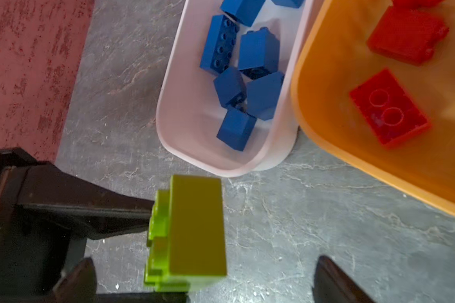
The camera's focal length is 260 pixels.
**If the image is rotated 180 degrees, which side of the blue square brick seen at (261, 45) does the lime green brick seen at (185, 265) end up on: right or left?**
Right

**Seen from the camera, which direction should I sweep my arm to get from the lime green brick seen at (185, 265) over to the blue square brick seen at (261, 45): left or right?**
Right

**After a quarter turn clockwise of the image, which of the blue square brick seen at (261, 45) or the lime green brick seen at (185, 265) lies closer to the right edge?**
The blue square brick

**With two side-by-side cameras at this spot, which would have the bigger pixel offset between views: the lime green brick seen at (185, 265) or the blue square brick seen at (261, 45)?**
The lime green brick

**If this scene were split into depth-ordered layers for compositing, would the layer for the lime green brick seen at (185, 265) sit below the layer for the blue square brick seen at (261, 45)?**
No

